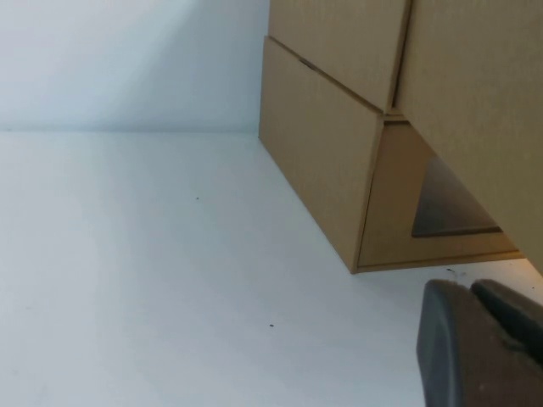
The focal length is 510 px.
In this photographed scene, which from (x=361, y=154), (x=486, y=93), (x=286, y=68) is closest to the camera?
(x=486, y=93)

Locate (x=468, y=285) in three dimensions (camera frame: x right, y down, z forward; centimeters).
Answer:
(17.2, 6.4, 43.9)

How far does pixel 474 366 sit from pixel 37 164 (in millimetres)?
586

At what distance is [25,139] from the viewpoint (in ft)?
2.13

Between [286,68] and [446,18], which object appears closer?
[446,18]

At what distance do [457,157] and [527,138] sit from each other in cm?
5.5

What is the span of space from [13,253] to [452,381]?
420 millimetres

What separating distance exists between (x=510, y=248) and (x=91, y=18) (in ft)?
1.76

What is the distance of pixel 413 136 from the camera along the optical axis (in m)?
0.40

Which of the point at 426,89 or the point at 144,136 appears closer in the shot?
the point at 426,89

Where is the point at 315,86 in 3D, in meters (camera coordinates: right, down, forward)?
(0.048, -0.122, 0.506)

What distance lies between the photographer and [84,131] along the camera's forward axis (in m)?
0.69

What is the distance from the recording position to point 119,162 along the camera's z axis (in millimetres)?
610

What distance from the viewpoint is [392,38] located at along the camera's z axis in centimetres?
36.7

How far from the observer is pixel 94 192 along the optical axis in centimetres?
53.3

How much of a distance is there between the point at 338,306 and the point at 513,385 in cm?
32.7

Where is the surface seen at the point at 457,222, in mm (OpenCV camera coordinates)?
(175, 11, 473)

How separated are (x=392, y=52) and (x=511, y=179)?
0.15 metres

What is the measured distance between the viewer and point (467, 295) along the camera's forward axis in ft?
0.35

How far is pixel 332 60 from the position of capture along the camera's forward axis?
1.537 feet

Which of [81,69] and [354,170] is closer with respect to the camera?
[354,170]

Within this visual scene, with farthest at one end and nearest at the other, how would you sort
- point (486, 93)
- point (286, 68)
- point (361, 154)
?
point (286, 68) → point (361, 154) → point (486, 93)

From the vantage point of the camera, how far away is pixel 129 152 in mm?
639
